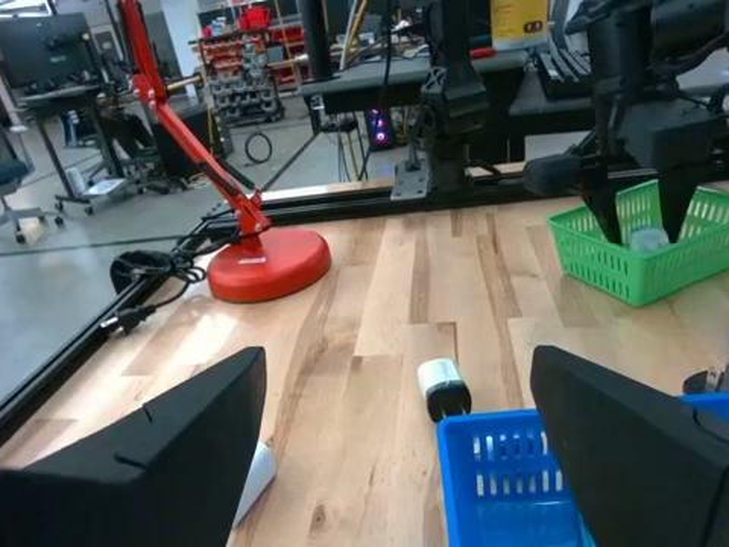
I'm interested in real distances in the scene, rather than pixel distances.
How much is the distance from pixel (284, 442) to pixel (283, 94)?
about 530.4 centimeters
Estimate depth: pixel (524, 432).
about 25.5 centimeters
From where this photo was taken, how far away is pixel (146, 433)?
about 6.6 centimeters
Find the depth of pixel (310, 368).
about 41.1 centimeters
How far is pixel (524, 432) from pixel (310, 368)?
about 20.2 centimeters
